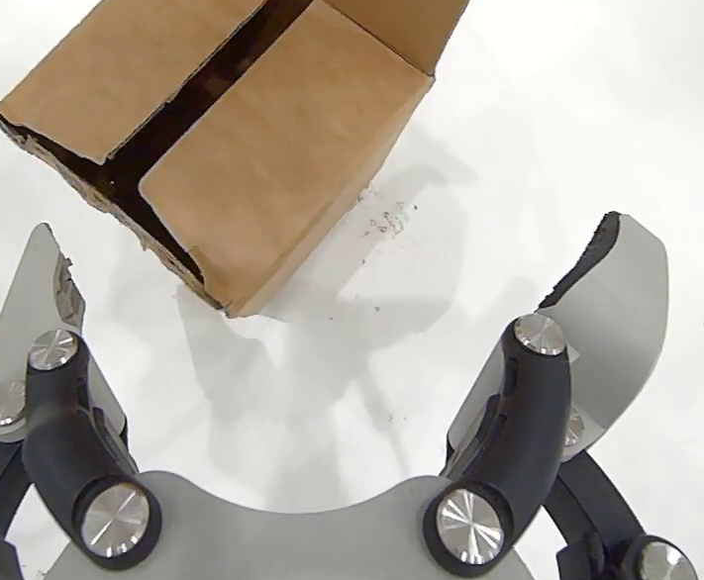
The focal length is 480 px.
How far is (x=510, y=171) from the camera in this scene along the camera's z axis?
19.3 centimetres

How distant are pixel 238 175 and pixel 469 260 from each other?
11.2 centimetres

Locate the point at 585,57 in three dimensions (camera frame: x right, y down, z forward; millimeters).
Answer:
(99, -97, 193)

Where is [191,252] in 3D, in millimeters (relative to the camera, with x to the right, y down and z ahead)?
(-39, -8, 109)

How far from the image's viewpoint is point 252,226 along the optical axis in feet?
0.359

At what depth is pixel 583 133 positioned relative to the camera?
0.194 m

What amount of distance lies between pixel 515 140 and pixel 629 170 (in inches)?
1.91

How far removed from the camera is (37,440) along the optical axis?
73mm

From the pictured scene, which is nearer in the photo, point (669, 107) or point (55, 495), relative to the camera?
point (55, 495)

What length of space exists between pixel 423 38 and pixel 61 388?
101 millimetres

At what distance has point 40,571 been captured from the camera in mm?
190

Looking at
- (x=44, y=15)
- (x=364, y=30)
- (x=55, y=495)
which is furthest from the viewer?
(x=44, y=15)

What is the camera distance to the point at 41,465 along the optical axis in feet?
0.232

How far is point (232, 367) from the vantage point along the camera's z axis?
19.1 centimetres

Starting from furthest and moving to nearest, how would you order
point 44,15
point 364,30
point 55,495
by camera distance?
1. point 44,15
2. point 364,30
3. point 55,495

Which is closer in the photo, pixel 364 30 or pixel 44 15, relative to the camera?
pixel 364 30

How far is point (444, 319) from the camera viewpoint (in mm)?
193

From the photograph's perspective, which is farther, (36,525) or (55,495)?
(36,525)

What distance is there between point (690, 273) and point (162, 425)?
0.711 feet

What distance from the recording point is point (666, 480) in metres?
0.196

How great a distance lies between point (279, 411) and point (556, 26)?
198mm

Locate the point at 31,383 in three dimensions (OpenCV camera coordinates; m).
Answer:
(-0.055, 0.016, 0.079)

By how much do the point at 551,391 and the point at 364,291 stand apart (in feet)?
0.386
